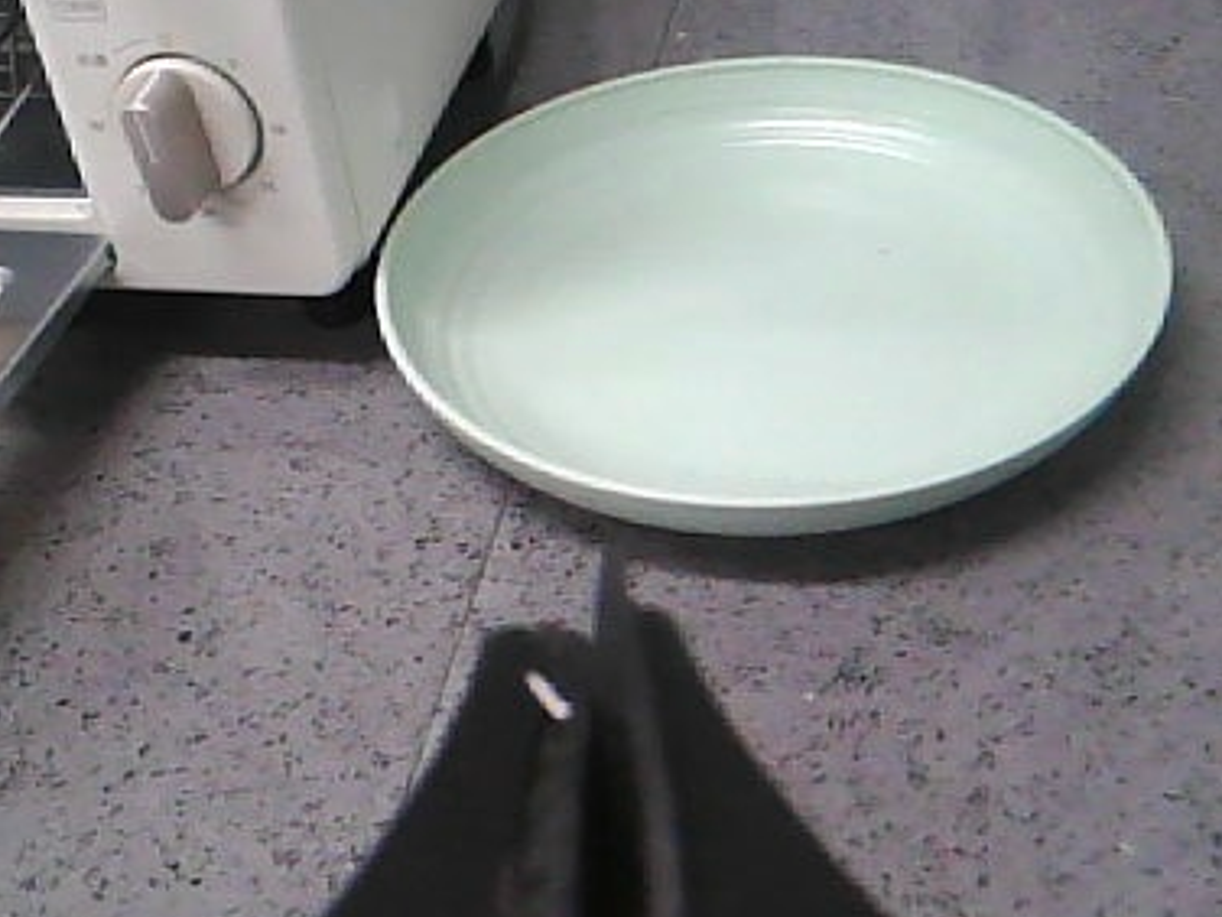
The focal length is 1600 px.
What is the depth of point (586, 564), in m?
0.359
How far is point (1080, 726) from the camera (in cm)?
31.0
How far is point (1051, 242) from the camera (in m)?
0.416
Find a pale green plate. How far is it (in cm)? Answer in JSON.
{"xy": [765, 294], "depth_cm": 42.6}
